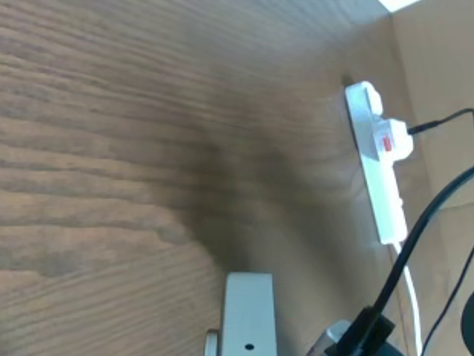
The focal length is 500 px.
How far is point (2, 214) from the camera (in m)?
0.20
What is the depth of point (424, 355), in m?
0.73
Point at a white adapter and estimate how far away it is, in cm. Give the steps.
Pixel: (383, 138)
Edges: (363, 166), (409, 154)
Apparent size = sqrt((409 - 363)^2 + (166 - 154)^2) = 48 px
Actual size ≈ 6.0 cm
Distance = focal length * actual size / apparent size = 500 * 6.0 / 48 = 62.5 cm
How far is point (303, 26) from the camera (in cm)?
55.2
